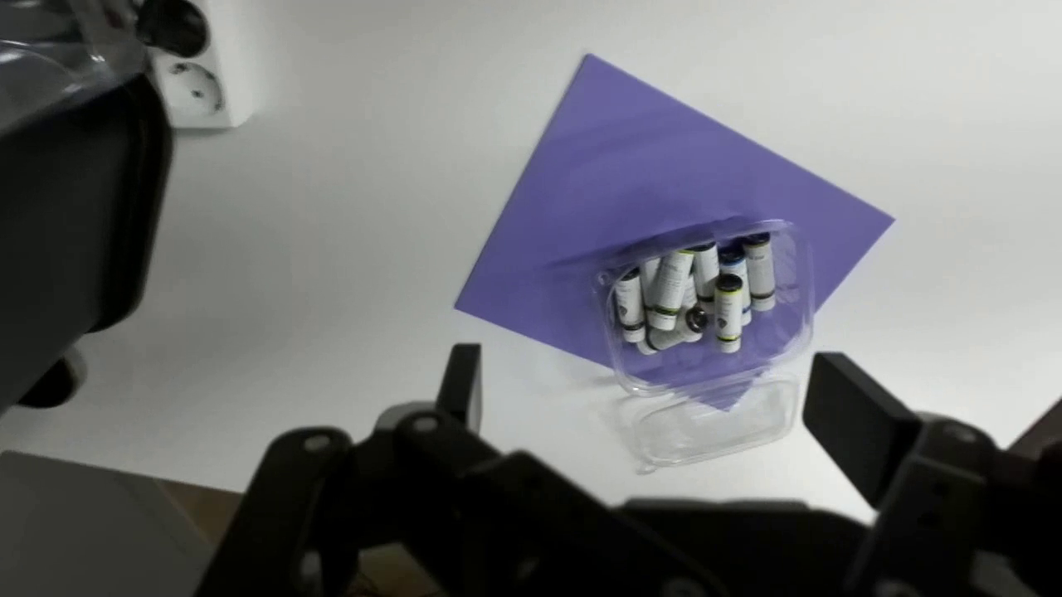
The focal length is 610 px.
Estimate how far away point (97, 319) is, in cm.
54.1
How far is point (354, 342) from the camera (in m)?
0.599
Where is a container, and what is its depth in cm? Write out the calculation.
Position in the image: (706, 405)
Edges: (610, 355), (812, 332)
Apparent span = √((812 − 610)² + (355 − 332)²) = 203 px
True span ≈ 20.6 cm
Distance from the camera = focal length × true span / apparent span = 610 × 20.6 / 203 = 61.9 cm
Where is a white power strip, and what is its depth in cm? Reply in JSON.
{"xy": [204, 85], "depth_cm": 43.8}
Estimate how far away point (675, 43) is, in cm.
46.2
